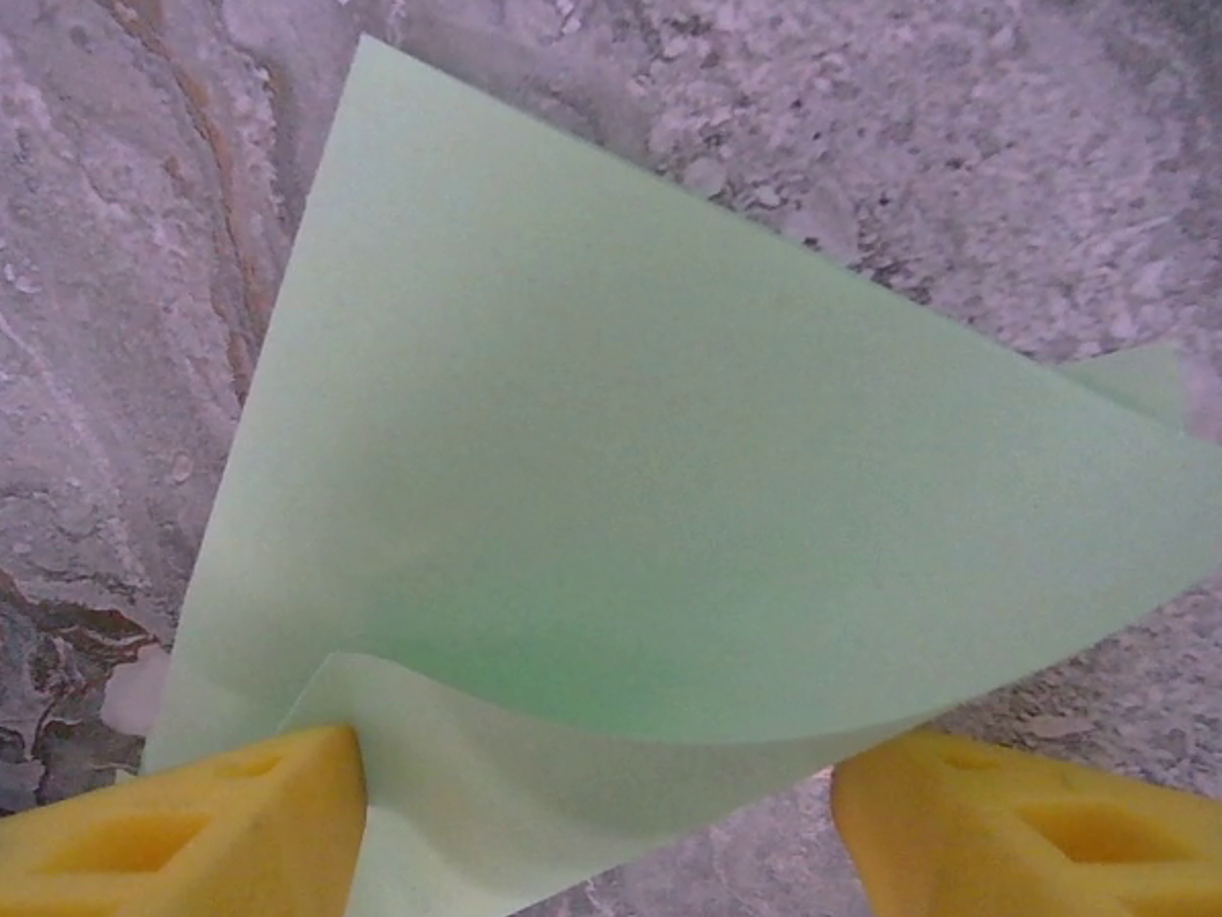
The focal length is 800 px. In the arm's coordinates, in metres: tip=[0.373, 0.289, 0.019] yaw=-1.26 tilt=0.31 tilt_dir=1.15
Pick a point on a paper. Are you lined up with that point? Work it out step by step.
Paper: at (588, 455)
Going straight down, the gripper lands at: (617, 754)
Offset right in the image ≈ -0.002 m
Offset up in the image ≈ 0.036 m
Image right, in the arm's axes = (cos(yaw), sin(yaw)) = (cos(-1.26), sin(-1.26)) = (0.306, -0.952)
Image up, in the arm's axes = (-sin(yaw), cos(yaw)) = (0.952, 0.306)
Move = offset right × image right + offset up × image up = -0.002 × (0.306, -0.952) + 0.036 × (0.952, 0.306) = (0.034, 0.013) m
Target = tip + move = (0.373, 0.289) + (0.034, 0.013) = (0.407, 0.302) m
Length of the move = √(0.034² + 0.013²) = 0.036 m
Lined up (within 0.02 m)? 0.036 ≥ 0.02, so no
